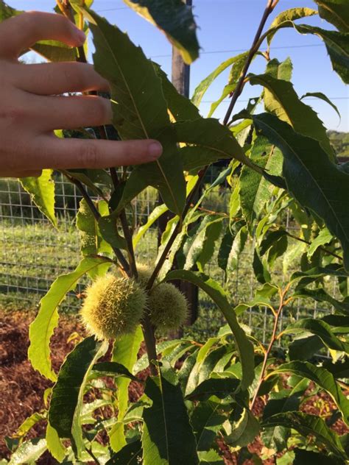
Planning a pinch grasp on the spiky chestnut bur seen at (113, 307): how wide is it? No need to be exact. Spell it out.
forty-six millimetres
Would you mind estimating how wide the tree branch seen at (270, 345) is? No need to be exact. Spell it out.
four millimetres
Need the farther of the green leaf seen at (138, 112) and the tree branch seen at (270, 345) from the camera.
the tree branch
